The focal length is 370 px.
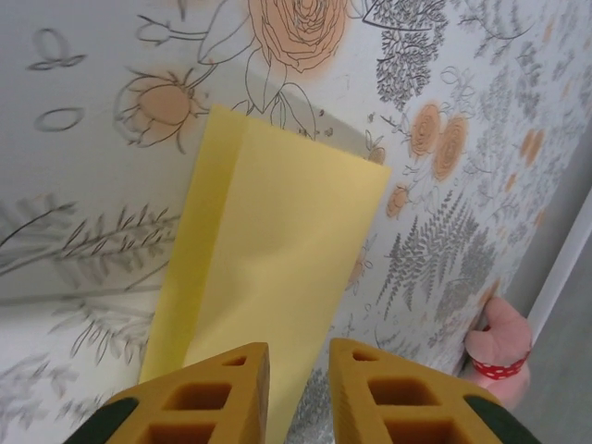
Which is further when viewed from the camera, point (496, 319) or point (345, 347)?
point (496, 319)

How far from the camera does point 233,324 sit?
0.13 metres

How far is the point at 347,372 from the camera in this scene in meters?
0.07

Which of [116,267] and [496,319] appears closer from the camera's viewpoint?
[116,267]

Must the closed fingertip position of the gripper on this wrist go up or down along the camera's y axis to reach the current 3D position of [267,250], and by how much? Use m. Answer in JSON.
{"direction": "up", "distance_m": 0.025}

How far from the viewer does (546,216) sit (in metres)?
0.60

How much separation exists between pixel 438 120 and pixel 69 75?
17.7cm

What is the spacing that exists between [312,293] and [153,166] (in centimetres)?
9.2

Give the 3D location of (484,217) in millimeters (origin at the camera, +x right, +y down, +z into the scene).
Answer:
(176, -4, 331)

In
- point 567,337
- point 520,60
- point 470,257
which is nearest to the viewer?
point 520,60

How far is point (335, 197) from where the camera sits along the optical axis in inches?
5.68

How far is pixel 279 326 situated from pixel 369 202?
6.9 cm

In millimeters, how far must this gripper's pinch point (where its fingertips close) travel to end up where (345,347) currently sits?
15

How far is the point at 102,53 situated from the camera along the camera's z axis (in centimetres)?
7.6

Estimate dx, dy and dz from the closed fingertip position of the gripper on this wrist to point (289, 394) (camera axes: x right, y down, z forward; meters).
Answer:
(-0.003, 0.053, 0.091)

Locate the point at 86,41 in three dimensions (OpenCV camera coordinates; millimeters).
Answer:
(-42, -37, 74)

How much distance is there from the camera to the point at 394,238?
0.21 metres

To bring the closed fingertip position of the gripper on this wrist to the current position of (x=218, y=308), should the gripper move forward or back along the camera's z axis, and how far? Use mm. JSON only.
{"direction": "forward", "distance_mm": 25}

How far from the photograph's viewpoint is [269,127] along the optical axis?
0.11 metres

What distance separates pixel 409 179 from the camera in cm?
19.7

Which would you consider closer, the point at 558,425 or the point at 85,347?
the point at 85,347

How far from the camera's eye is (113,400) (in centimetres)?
6.4

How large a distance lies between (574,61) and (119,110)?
1.429 feet

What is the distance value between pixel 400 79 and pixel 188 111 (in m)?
0.10

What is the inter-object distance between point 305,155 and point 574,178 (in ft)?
2.26

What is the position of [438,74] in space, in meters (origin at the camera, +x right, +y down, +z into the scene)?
(0.072, -0.073, 0.178)

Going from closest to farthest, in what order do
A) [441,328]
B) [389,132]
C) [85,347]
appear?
[85,347], [389,132], [441,328]
